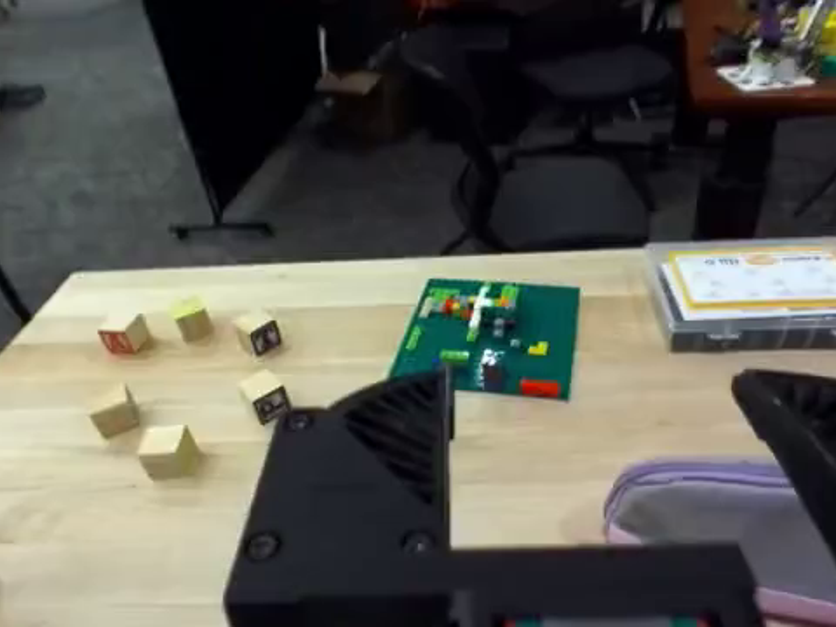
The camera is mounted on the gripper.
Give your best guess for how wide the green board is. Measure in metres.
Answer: around 0.162 metres
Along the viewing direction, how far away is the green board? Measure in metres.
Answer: around 0.599 metres
